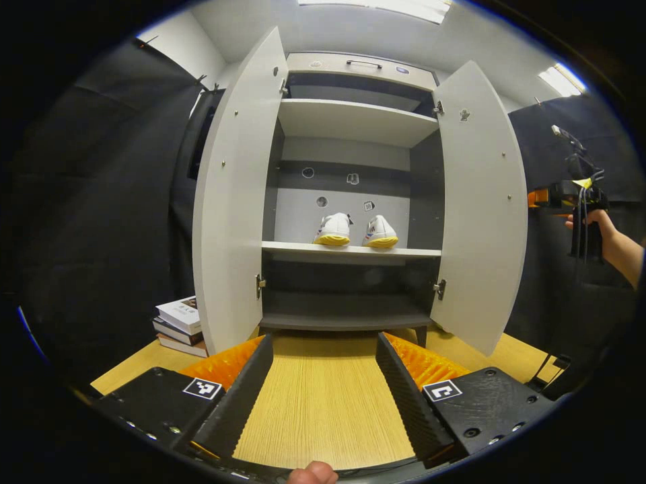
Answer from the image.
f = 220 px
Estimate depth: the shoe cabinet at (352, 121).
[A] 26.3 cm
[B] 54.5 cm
[B]
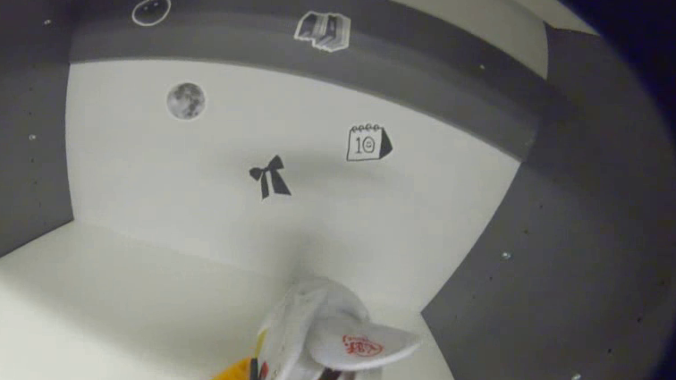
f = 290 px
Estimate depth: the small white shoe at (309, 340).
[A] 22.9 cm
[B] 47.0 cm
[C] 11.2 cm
[C]
